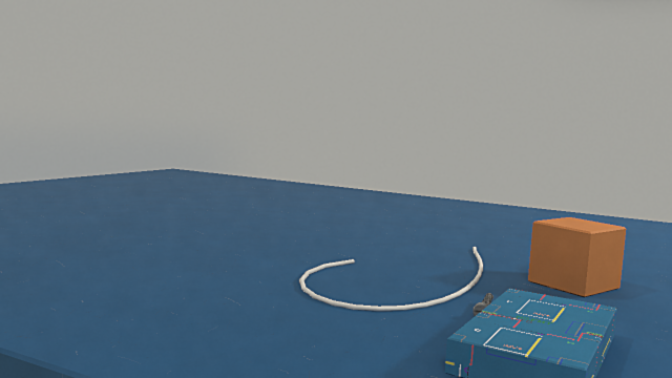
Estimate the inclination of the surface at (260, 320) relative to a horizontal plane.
0°

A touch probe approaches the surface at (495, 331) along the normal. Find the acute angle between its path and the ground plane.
90°

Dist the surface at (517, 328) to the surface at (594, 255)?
17.8 centimeters

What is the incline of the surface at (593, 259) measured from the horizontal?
90°

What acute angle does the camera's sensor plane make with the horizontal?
83°

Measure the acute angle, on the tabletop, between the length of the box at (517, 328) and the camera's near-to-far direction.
30°

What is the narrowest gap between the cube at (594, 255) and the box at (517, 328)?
8.6 centimeters

